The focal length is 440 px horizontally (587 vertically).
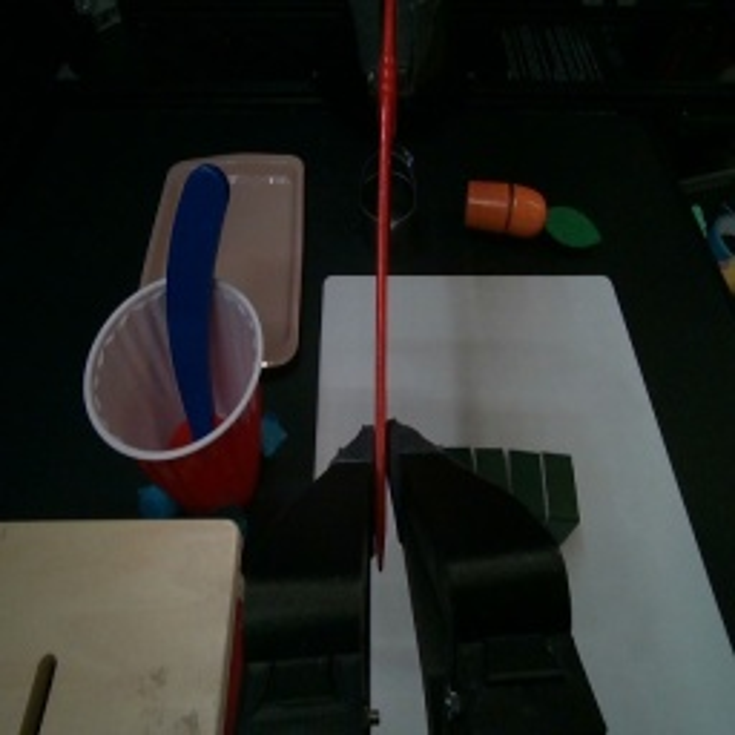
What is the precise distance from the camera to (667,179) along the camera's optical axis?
0.468 metres

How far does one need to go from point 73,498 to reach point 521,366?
0.360 meters

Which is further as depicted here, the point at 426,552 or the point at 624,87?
the point at 624,87

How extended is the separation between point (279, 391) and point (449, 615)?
0.994 feet

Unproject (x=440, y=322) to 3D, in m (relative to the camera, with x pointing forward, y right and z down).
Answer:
(0.388, 0.064, -0.034)

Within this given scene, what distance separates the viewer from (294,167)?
18.32 inches

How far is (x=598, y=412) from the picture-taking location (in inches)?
13.83

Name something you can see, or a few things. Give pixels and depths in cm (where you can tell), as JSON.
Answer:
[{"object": "orange carrot toy", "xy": [506, 202], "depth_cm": 40.8}, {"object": "pink tray", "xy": [231, 219]}, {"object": "knife", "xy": [383, 173]}]

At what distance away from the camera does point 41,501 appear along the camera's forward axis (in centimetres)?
32.9

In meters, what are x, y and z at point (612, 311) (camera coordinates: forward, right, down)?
(0.390, 0.217, -0.042)

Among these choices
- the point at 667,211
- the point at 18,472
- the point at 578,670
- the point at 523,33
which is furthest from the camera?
the point at 523,33

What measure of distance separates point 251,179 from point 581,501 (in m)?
0.387

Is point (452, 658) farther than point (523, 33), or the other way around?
point (523, 33)

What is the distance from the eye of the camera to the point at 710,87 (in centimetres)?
51.4

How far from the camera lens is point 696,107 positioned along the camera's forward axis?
51.7cm

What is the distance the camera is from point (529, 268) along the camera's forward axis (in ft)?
1.367

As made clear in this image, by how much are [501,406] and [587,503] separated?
82mm

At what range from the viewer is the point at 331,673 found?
70 mm
